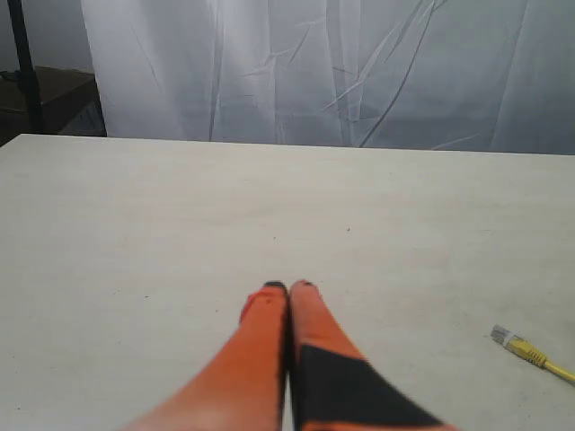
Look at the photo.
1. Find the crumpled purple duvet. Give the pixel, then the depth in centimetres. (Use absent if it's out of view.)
absent
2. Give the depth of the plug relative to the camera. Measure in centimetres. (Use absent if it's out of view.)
Roughly 35.8 cm from the viewpoint.
